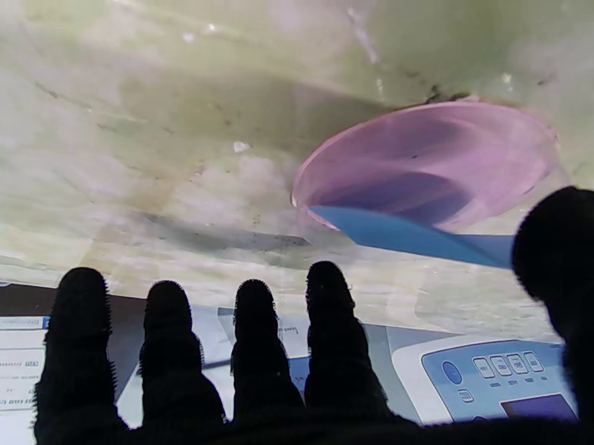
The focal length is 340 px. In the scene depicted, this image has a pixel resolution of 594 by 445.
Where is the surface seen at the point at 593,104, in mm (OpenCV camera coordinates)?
(77, -31, 96)

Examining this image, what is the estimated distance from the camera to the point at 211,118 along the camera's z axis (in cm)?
9.8

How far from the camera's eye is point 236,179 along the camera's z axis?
0.127m

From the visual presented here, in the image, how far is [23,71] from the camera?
0.080 meters

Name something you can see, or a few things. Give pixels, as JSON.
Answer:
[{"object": "blue filter paper", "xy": [406, 237]}, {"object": "pinkish clear culture dish", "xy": [425, 154]}]

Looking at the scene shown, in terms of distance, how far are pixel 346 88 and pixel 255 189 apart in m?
0.057

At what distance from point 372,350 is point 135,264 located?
34.0 centimetres

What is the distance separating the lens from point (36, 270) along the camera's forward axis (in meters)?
0.237

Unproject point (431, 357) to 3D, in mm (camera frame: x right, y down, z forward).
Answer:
(181, 184, 481)

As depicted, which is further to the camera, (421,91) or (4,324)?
(4,324)

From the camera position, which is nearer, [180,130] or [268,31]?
[268,31]

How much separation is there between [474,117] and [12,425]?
433mm

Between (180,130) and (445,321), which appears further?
(445,321)

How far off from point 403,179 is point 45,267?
249 mm

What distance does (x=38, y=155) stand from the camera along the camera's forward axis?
0.365 ft

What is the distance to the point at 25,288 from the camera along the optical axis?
339mm

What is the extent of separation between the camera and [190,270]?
0.750ft

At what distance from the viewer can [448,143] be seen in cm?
10.8
